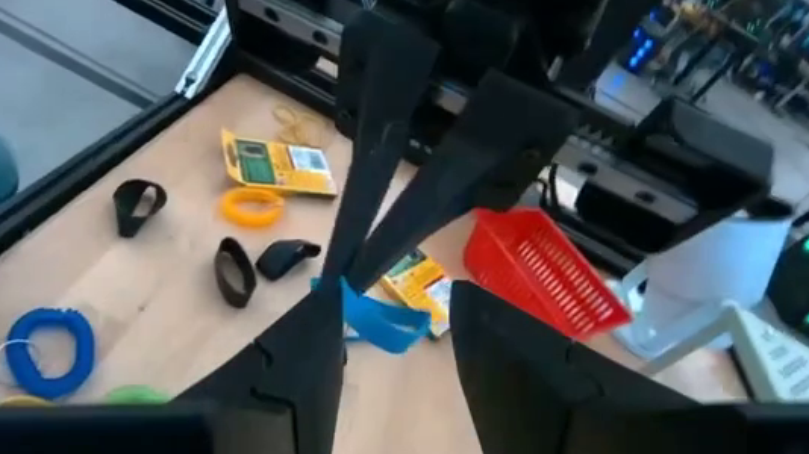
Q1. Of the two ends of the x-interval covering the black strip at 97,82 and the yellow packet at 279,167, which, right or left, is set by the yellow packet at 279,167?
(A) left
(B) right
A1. B

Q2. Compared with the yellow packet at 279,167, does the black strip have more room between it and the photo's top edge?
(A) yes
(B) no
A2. B

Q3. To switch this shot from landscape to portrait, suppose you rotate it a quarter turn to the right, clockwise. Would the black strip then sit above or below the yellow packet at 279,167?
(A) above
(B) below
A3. A

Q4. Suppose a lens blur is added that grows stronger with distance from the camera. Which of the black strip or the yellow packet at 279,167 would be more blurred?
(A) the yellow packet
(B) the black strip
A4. B

